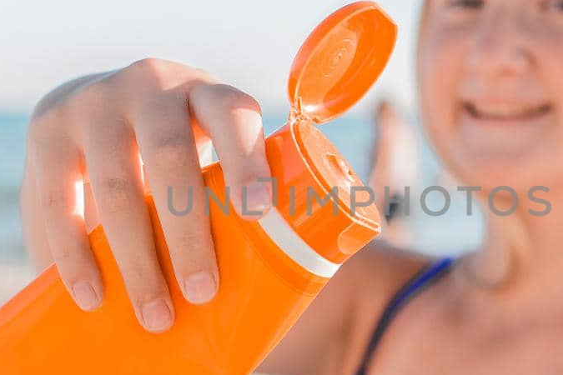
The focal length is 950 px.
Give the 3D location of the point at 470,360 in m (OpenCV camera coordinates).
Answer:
(0.29, 0.27, 1.45)

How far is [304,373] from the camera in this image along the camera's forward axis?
5.18 feet

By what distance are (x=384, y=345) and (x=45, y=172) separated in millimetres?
763

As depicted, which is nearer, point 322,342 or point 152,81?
point 152,81

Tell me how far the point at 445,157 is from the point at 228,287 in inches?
28.2

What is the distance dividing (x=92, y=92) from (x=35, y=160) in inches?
4.0

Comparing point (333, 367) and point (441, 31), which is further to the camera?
point (333, 367)

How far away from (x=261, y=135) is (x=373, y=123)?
8.77 m

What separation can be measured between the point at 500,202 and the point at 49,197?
0.73m

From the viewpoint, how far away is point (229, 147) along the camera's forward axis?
80cm

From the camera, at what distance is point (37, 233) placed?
116cm

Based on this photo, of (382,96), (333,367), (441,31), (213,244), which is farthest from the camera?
(382,96)

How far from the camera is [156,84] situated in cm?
88

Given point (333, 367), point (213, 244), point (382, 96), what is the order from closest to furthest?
point (213, 244)
point (333, 367)
point (382, 96)

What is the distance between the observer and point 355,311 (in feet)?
5.20

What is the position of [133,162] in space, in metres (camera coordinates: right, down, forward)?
(-0.13, -0.02, 0.87)

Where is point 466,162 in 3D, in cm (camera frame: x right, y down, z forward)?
(26, -3, 133)

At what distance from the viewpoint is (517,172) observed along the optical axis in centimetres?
129

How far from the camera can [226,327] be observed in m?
0.83

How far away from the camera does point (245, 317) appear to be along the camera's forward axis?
82cm

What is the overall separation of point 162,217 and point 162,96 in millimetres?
117

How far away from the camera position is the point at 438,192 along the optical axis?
174cm

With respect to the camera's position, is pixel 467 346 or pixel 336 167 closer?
pixel 336 167
